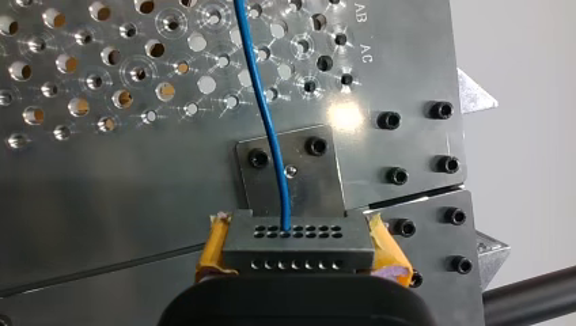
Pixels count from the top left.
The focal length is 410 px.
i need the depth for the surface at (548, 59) Estimated at 0.256m.
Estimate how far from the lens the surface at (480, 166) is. The depth is 0.270m.
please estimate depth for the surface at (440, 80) Depth: 0.220m.
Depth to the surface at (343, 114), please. It's 0.214m away.
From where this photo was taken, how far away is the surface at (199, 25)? It's about 0.195m away.
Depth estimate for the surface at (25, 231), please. It's 0.196m away.
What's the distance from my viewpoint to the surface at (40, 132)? Depth: 0.190m.
